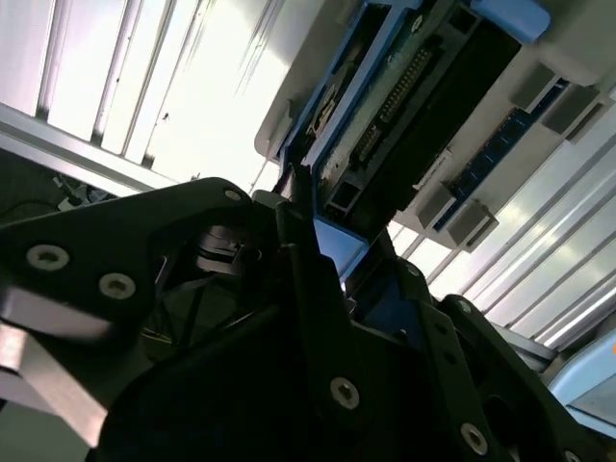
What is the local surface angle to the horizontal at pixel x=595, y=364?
5°
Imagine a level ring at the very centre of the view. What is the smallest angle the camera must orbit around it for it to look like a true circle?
33°
